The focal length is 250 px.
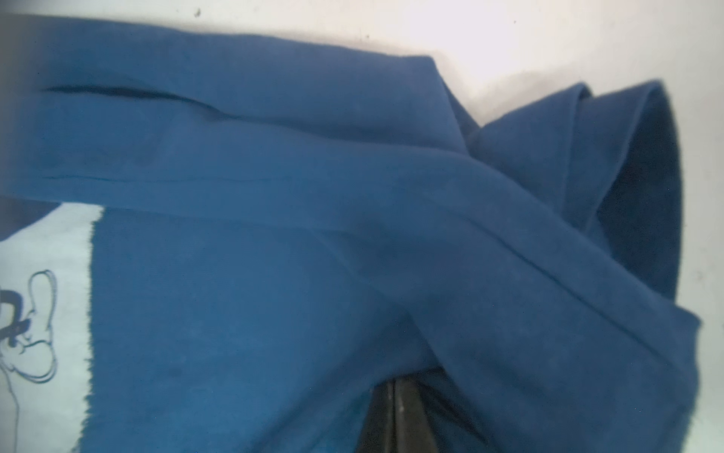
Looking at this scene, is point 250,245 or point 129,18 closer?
point 250,245

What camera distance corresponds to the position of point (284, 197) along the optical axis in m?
0.092

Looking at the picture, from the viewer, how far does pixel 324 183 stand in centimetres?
8.8

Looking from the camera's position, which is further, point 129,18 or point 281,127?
point 129,18

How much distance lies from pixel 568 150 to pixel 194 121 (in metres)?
0.131

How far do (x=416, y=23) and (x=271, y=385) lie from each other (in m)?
0.148

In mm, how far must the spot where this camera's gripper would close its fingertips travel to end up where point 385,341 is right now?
15

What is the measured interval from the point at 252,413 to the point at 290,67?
123mm

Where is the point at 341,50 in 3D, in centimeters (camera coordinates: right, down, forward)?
(-1.0, -6.5, 9.7)

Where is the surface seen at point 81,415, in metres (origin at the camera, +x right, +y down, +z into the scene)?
(-0.121, 0.072, 0.107)

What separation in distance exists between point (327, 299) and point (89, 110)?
0.376ft

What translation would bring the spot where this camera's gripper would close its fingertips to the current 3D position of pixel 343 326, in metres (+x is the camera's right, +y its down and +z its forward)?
(-0.014, -0.018, 0.000)

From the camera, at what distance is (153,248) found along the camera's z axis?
102mm

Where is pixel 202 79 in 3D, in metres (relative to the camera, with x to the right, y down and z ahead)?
(-0.063, -0.054, 0.097)

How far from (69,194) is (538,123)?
0.177 meters

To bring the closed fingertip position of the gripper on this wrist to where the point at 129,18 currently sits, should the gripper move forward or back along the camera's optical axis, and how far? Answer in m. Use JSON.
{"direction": "forward", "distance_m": 0.028}

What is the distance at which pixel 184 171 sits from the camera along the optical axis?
9.2 centimetres

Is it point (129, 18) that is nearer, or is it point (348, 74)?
point (348, 74)

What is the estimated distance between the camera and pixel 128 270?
10.4cm

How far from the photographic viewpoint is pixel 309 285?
9.7cm

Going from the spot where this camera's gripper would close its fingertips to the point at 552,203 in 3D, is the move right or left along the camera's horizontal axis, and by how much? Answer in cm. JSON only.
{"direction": "right", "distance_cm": 5.4}

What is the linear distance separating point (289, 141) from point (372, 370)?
7.9 centimetres

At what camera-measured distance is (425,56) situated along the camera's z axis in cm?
9.6

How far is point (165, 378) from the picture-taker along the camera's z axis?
3.92 inches

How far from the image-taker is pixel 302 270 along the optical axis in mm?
98
